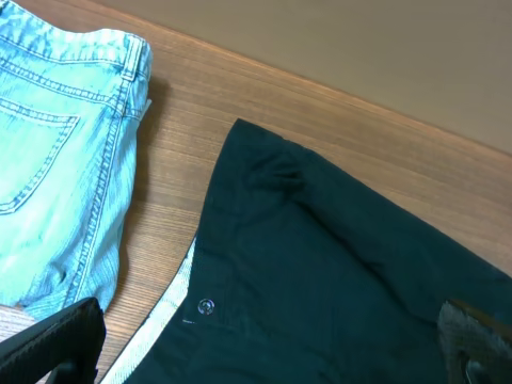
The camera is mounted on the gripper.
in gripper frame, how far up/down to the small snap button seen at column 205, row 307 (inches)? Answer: Down 7.3 in.
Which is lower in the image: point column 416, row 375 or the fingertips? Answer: Point column 416, row 375.
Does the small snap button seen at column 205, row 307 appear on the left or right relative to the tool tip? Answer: Left.
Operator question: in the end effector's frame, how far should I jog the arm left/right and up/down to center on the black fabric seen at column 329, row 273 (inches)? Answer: Right 2.5 in and down 7.4 in.
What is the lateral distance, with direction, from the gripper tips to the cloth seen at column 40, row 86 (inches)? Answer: Left 9.5 in.
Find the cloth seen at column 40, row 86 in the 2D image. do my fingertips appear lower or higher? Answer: Lower.
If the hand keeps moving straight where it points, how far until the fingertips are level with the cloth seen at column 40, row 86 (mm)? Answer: Around 295 mm.
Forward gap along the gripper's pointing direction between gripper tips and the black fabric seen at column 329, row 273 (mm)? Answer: Around 247 mm.
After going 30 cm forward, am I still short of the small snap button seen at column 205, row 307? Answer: No.
